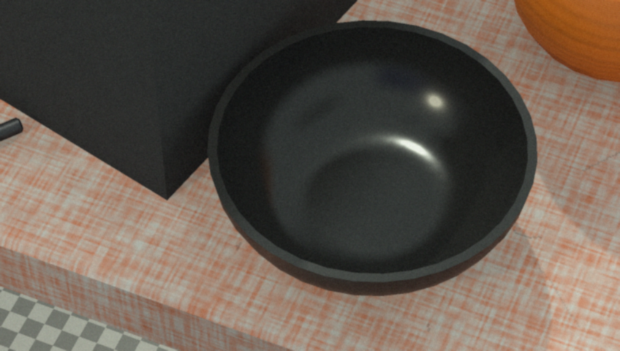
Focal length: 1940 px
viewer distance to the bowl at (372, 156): 64.4 centimetres.
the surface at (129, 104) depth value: 60.9 centimetres.
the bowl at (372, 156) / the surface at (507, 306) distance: 7.0 centimetres.
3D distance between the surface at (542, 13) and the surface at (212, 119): 11.4 centimetres.
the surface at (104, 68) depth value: 60.3 centimetres.
